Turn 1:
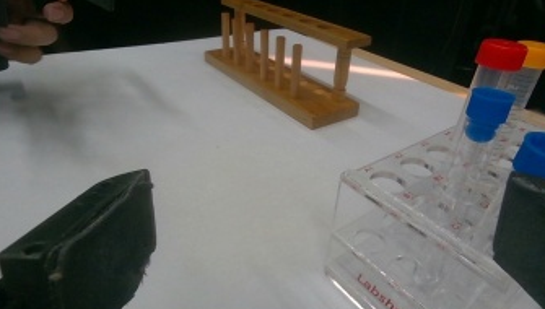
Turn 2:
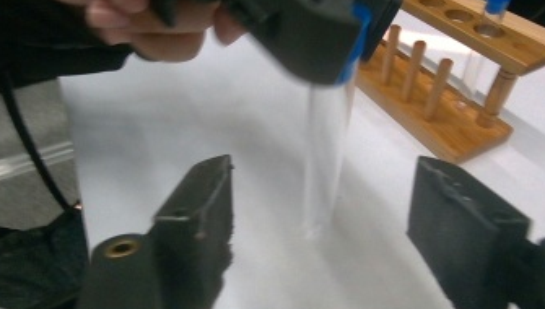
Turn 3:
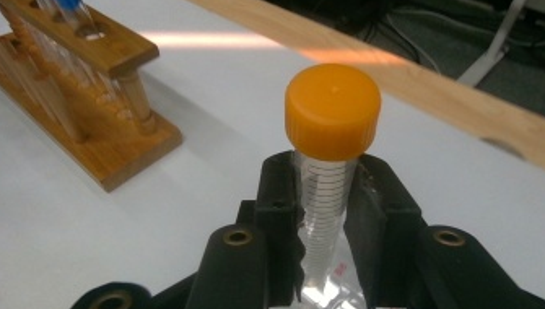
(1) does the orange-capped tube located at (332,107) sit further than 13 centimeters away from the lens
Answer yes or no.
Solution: No.
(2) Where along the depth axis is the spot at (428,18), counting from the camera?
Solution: Roughly 172.6 centimeters.
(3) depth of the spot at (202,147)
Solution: Roughly 28.0 centimeters.
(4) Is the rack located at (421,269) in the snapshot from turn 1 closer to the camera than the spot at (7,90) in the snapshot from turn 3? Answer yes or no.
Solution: Yes.
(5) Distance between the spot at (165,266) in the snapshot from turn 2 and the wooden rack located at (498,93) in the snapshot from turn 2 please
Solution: Roughly 28.5 centimeters.
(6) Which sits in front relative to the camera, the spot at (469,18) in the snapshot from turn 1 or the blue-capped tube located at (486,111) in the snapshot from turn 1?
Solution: The blue-capped tube located at (486,111) in the snapshot from turn 1.
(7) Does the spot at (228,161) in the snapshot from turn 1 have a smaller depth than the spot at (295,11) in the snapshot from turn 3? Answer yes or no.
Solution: Yes.
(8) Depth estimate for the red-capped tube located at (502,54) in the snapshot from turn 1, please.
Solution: Roughly 16.5 centimeters.
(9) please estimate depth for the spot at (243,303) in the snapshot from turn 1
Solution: Roughly 18.7 centimeters.
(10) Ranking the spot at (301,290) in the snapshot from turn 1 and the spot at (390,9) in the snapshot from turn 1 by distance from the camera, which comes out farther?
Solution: The spot at (390,9) in the snapshot from turn 1.
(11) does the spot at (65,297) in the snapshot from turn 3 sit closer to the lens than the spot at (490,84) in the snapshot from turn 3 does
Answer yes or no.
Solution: Yes.
